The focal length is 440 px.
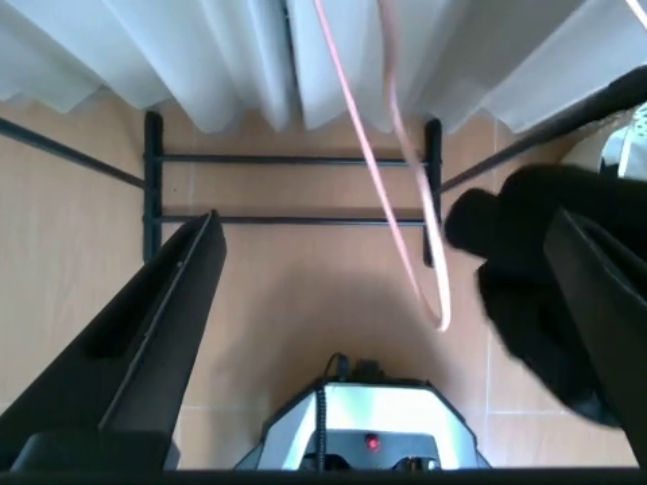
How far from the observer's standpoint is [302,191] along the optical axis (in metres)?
1.242

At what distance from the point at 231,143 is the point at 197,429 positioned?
784 mm

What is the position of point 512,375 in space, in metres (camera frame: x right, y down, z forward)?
(0.540, 0.379, 1.210)

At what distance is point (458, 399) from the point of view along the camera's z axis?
120.7 centimetres

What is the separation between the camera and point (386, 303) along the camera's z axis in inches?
48.15

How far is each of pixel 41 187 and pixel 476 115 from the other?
1.246m

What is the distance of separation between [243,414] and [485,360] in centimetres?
69.0

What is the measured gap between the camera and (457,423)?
3.093ft

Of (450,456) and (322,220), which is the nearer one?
(450,456)

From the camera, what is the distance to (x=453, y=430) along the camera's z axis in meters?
0.940

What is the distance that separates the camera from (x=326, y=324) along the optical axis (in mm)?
1222

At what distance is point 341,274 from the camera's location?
4.037 ft

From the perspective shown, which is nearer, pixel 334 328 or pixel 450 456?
pixel 450 456

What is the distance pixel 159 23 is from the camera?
72.1 cm

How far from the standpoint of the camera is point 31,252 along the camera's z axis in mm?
1249

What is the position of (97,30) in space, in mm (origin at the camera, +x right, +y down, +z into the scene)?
(-400, -379, 808)

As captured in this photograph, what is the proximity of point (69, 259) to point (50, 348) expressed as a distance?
244 millimetres

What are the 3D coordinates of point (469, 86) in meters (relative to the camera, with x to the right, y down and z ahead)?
(0.321, -0.342, 0.940)

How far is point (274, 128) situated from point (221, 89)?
0.684 feet

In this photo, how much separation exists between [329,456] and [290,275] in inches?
18.78
